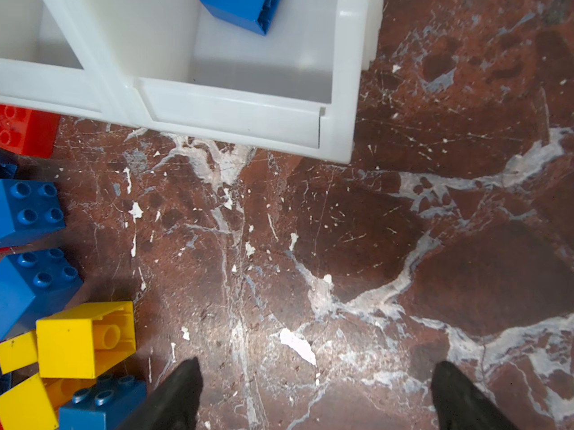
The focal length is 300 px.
> Would you be wrong to say the small blue lego at 32,284 is in neither the centre nor the right of the picture?
no
> Would the red plastic brick at 17,129 survive a crop that discards everything to the left of the gripper?
no
